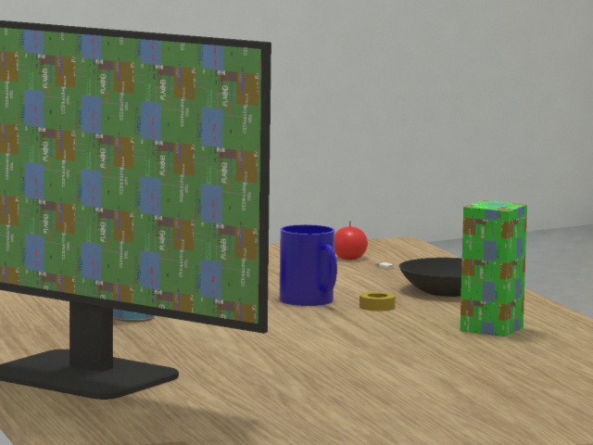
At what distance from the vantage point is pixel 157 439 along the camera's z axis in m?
2.808

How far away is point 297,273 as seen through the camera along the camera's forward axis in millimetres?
3581

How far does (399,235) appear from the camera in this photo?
24.417ft

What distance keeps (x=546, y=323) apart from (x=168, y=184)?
769 mm

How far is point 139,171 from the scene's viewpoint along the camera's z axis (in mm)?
3007

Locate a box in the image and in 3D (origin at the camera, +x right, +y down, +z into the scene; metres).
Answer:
(493, 267), at (0.288, 0.066, 3.387)

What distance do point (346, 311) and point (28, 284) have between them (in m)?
0.606

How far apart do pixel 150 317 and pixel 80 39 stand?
579 millimetres

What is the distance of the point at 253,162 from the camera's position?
9.528 feet

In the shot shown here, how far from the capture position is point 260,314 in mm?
2930

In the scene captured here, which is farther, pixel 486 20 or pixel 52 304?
pixel 486 20

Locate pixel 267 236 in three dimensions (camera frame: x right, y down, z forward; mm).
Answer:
(-37, 18, 2914)

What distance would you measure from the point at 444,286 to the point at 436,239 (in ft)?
12.773

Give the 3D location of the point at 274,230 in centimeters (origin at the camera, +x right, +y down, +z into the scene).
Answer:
(-6.7, 2.4, 717.4)

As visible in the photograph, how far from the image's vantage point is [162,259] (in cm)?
300.6

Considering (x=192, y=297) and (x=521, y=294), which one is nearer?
(x=192, y=297)

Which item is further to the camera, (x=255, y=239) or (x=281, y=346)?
(x=281, y=346)

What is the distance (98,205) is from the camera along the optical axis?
10.018ft
